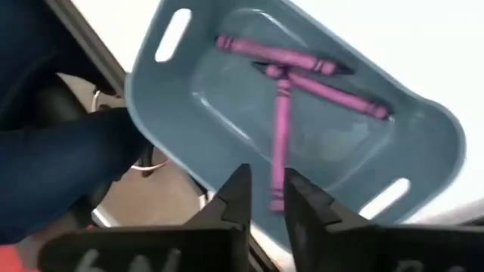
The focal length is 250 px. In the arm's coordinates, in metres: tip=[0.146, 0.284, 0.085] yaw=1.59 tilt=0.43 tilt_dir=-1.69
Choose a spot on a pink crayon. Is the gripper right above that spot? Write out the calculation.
Pink crayon: pixel (280, 140)
Going straight down, the gripper lands at: (298, 138)
Gap right in the picture ≈ -0.009 m
Gap up in the picture ≈ 0.002 m
Picture right, in the arm's axes = (cos(yaw), sin(yaw)) = (cos(1.59), sin(1.59)) = (-0.019, 1.000)
Picture up, in the arm's axes = (-sin(yaw), cos(yaw)) = (-1.000, -0.019)
Move = gap right × picture right + gap up × picture up = -0.009 × (-0.019, 1.000) + 0.002 × (-1.000, -0.019) = (-0.002, -0.009) m
Goal = tip + move = (0.146, 0.284) + (-0.002, -0.009) = (0.144, 0.275) m
Distance to move = √((-0.002)² + (-0.009)²) = 0.009 m
Lined up (within 0.02 m)? 0.009 < 0.02, so yes
